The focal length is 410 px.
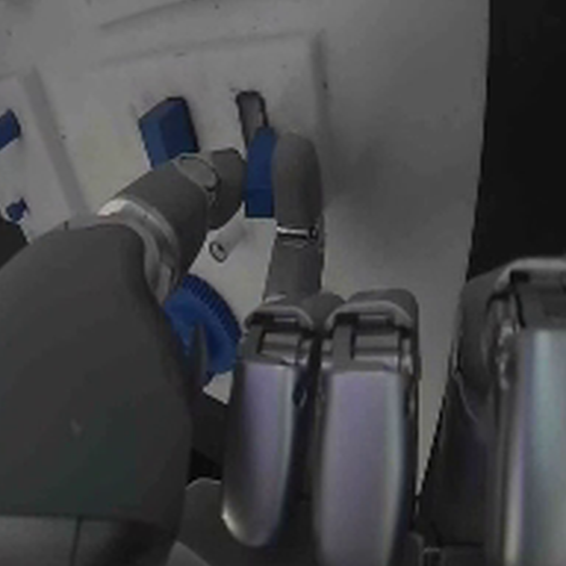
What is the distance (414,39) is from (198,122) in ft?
0.283

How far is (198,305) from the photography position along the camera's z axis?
22.6 cm

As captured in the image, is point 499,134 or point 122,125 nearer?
point 499,134

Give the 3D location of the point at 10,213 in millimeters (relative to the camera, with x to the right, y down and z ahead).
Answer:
(-222, -44, 278)

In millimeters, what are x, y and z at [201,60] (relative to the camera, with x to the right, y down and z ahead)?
(-28, -65, 135)

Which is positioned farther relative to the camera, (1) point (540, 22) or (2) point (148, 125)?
(2) point (148, 125)

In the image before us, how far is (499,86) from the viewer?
0.345 feet

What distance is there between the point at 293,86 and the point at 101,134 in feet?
0.438

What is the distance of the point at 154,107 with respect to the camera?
5.98 inches

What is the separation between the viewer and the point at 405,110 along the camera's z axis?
12.0 centimetres

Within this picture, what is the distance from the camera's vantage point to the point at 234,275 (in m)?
0.213

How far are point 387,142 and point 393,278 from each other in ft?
0.153

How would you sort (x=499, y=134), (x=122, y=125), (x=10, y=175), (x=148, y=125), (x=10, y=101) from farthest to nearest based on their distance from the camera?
(x=10, y=175), (x=10, y=101), (x=122, y=125), (x=148, y=125), (x=499, y=134)

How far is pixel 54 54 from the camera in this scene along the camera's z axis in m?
0.187

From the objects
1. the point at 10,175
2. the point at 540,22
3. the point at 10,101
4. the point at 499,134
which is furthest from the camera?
the point at 10,175

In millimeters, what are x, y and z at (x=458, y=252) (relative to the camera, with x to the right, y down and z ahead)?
(63, -8, 138)

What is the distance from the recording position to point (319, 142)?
0.133m

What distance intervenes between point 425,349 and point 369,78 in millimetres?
95

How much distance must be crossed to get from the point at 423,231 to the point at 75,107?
0.193 m

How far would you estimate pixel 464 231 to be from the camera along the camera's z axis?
13.2 cm

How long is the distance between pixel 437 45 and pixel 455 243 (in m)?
0.055

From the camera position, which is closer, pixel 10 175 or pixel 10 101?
pixel 10 101

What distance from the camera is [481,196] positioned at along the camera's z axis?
12.9 centimetres
